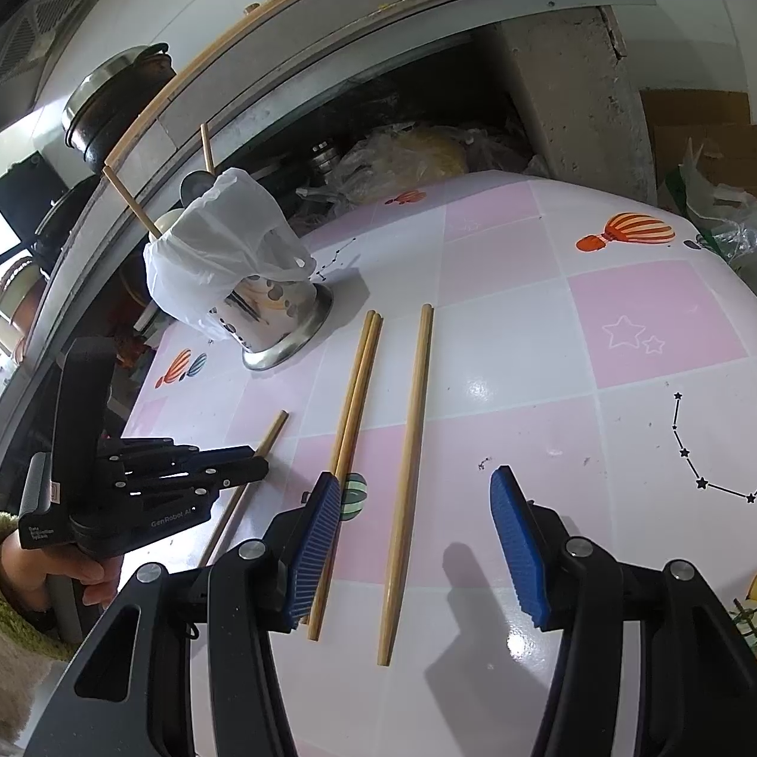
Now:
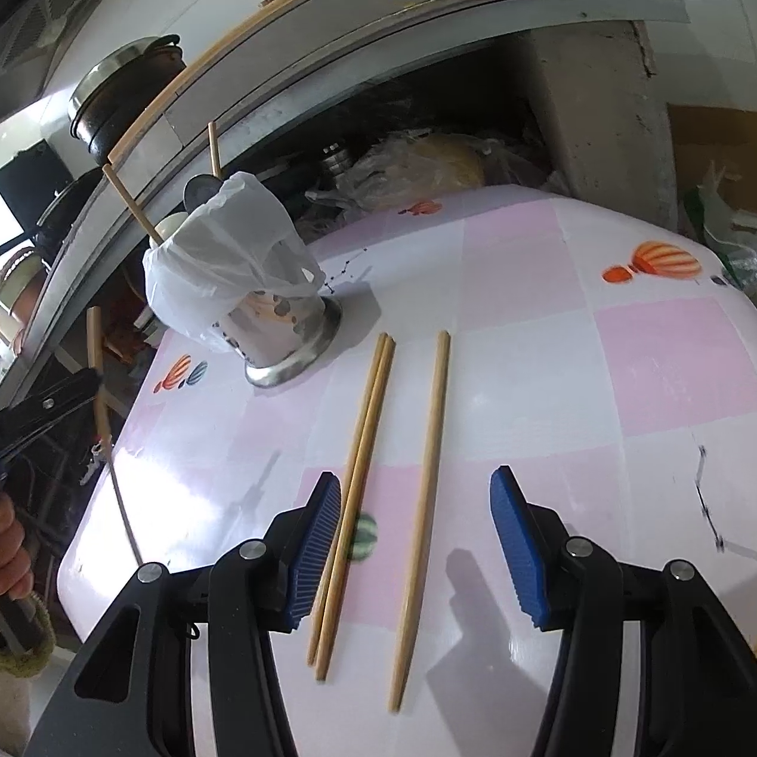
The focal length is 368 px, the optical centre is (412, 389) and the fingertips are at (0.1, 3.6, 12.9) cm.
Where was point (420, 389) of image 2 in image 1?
[405, 358]
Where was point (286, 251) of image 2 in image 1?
[278, 241]
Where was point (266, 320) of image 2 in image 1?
[261, 308]
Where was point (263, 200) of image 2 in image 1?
[255, 192]
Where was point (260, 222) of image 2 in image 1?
[253, 213]
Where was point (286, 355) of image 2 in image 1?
[281, 338]
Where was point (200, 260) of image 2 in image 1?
[197, 249]
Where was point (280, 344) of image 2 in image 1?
[274, 328]
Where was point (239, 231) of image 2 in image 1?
[233, 222]
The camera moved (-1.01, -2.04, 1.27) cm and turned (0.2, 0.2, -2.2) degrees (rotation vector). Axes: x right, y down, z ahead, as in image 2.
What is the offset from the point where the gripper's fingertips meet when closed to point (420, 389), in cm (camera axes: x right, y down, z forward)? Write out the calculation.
Same point in image 1: (405, 358)
Lens distortion: small
Corrected for the turn = (405, 358) rotated by (-0.2, -0.2, 2.2) degrees = (405, 359)
Shift in y = 359 - 389 = -30 px
Pixels from centre = 359 - 389 = -30 px
Depth = (focal length * move down - pixels from centre * move ahead) / shift = (368 * (-2.04) - (-30) * 1.27) / (-30) = (-750.72 - (-38.1)) / (-30) = -712.62 / (-30) = 23.8 cm
Right of the camera = (x - centre x) * depth / focal length = (420 - 412) * 23.8 / 368 = 0.5 cm
Down from the camera = (y - centre y) * depth / focal length = (389 - 389) * 23.8 / 368 = 0.0 cm
From the fingertips = (right, down, depth) - fingertips = (0.5, 0.0, 23.8) - (0.1, 3.6, 12.9) = (0.4, -3.6, 10.9) cm
Between the fingers? no
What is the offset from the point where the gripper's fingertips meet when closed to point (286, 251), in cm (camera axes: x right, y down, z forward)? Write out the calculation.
Same point in image 1: (278, 241)
Lens distortion: too large to triangulate
Estimated depth: about 27.0 cm
Right of the camera: about -10.1 cm
Down from the camera: about -11.2 cm
From the fingertips = (right, down, depth) - fingertips = (-10.1, -11.2, 27.0) - (0.1, 3.6, 12.9) = (-10.2, -14.8, 14.1) cm
Between the fingers? no
